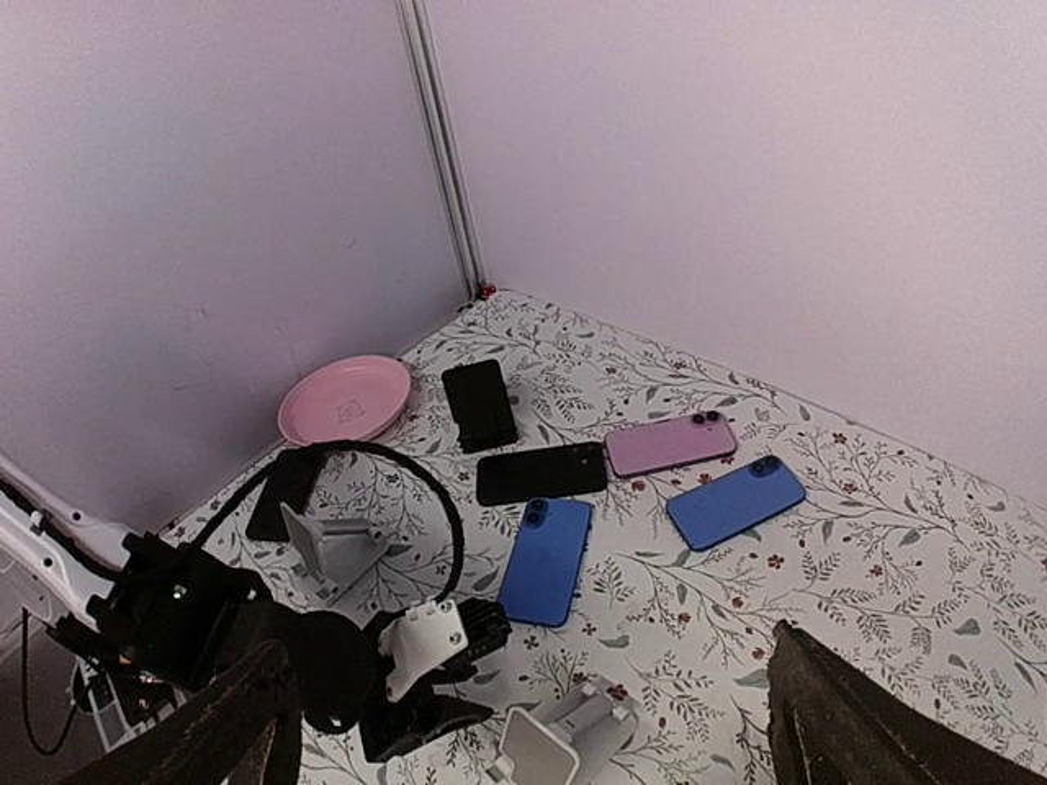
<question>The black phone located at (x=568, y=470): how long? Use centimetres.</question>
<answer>~14 cm</answer>
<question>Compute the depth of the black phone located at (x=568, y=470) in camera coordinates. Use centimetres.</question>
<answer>~62 cm</answer>
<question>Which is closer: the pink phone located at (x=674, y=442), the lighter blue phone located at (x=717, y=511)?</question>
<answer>the lighter blue phone</answer>
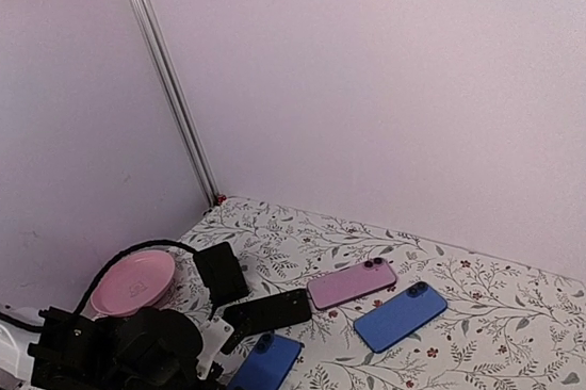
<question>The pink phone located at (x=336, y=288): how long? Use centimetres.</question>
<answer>~15 cm</answer>
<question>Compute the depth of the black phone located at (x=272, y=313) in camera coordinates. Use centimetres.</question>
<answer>~60 cm</answer>
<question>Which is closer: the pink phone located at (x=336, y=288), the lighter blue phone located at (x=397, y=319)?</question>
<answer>the lighter blue phone</answer>
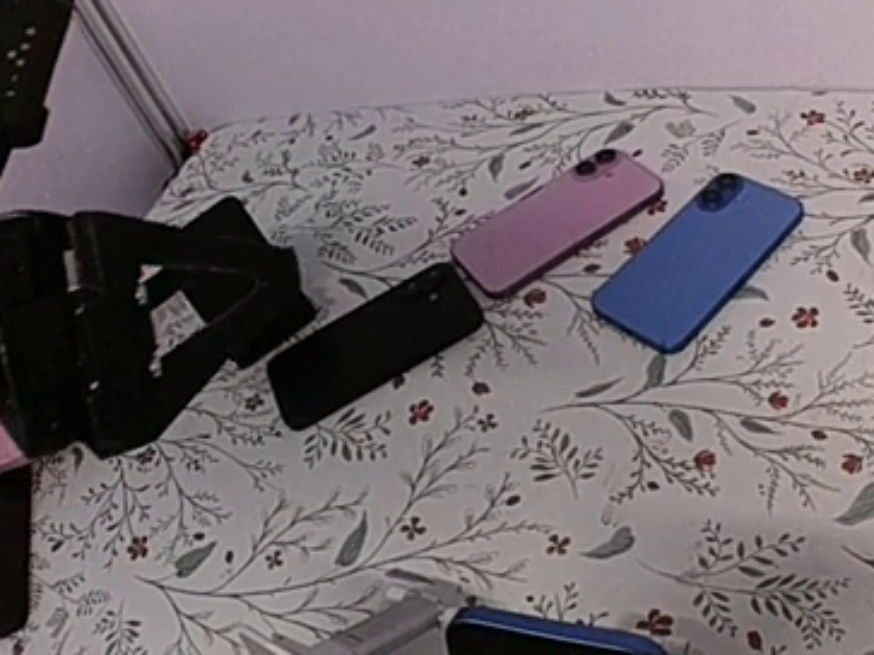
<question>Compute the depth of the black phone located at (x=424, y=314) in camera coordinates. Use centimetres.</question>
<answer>~54 cm</answer>
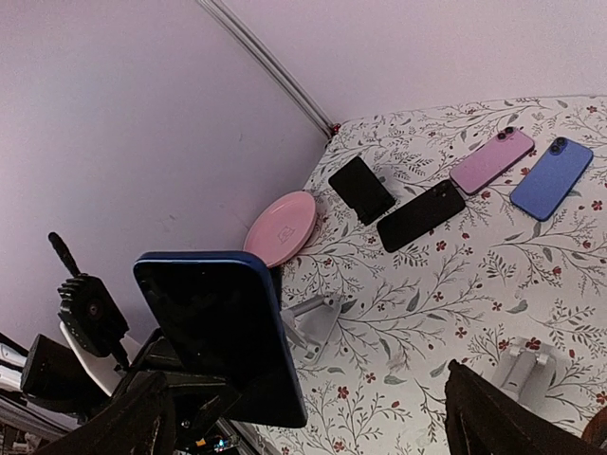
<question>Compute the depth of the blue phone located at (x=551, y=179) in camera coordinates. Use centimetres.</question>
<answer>~36 cm</answer>
